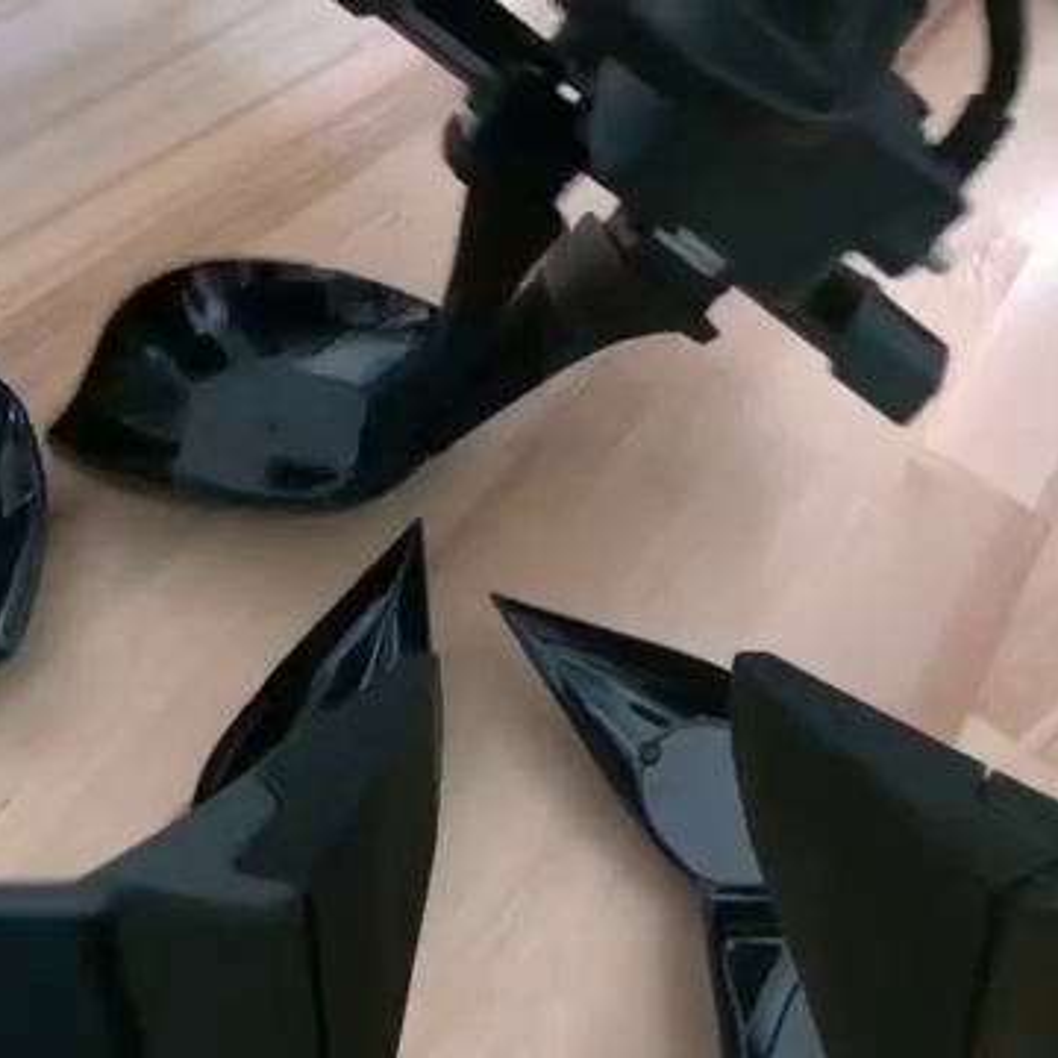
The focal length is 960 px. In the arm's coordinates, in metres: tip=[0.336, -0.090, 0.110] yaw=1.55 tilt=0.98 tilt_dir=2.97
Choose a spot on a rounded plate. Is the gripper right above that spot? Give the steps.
Rounded plate: pixel (251, 383)
Where the gripper would land: (435, 941)
Offset right in the picture: about -0.061 m
Offset up in the picture: about 0.137 m
Picture right, in the arm's axes = (cos(yaw), sin(yaw)) = (cos(1.55), sin(1.55)) = (0.021, 1.000)
Picture up, in the arm's axes = (-sin(yaw), cos(yaw)) = (-1.000, 0.021)
Move = offset right * picture right + offset up * picture up = -0.061 * (0.021, 1.000) + 0.137 * (-1.000, 0.021) = (-0.138, -0.058) m
Target = tip + move = (0.336, -0.090) + (-0.138, -0.058) = (0.198, -0.148) m
Length of the move = sqrt((-0.138)^2 + (-0.058)^2) = 0.150 m
Lined up (within 0.02 m)? 0.150 >= 0.02, so no
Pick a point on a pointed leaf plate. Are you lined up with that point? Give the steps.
Pointed leaf plate: pixel (633, 747)
Where the gripper would land: (435, 941)
Offset right in the picture: about 0.040 m
Offset up in the picture: about 0.041 m
Picture right, in the arm's axes = (cos(yaw), sin(yaw)) = (cos(1.55), sin(1.55)) = (0.021, 1.000)
Picture up, in the arm's axes = (-sin(yaw), cos(yaw)) = (-1.000, 0.021)
Move = offset right * picture right + offset up * picture up = 0.040 * (0.021, 1.000) + 0.041 * (-1.000, 0.021) = (-0.040, 0.041) m
Target = tip + move = (0.336, -0.090) + (-0.040, 0.041) = (0.296, -0.049) m
Length of the move = sqrt((-0.040)^2 + 0.041^2) = 0.057 m
Lined up (within 0.02 m)? 0.057 >= 0.02, so no
